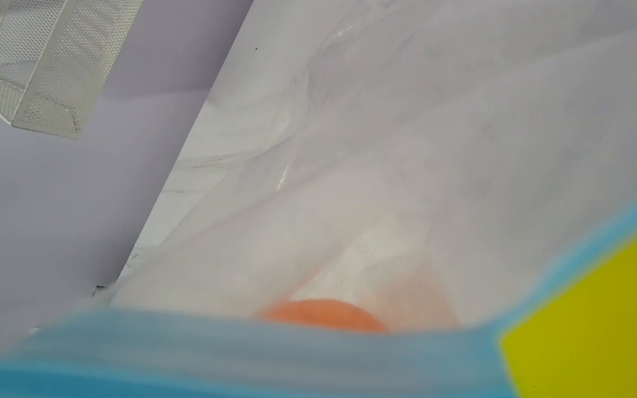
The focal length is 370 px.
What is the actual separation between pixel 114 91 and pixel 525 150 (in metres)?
0.50

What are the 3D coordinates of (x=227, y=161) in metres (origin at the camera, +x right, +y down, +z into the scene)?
(-0.105, -0.041, 0.419)

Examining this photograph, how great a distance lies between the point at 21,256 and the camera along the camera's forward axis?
0.52 metres

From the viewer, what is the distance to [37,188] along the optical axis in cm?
49.1

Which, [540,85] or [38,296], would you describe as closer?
[540,85]

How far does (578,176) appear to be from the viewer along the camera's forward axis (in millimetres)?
178

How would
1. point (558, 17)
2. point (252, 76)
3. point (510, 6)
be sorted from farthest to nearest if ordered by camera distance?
point (252, 76), point (510, 6), point (558, 17)

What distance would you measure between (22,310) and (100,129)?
28.6 centimetres

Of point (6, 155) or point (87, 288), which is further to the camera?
point (87, 288)

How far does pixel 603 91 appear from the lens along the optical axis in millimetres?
180

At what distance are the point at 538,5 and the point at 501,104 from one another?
60 millimetres

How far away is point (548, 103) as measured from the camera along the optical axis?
196mm

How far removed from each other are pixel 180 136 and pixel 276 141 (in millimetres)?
272

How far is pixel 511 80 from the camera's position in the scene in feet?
0.70

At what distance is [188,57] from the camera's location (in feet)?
1.72

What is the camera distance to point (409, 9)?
28.6 centimetres

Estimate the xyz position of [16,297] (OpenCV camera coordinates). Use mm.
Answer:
(-443, 135, 536)
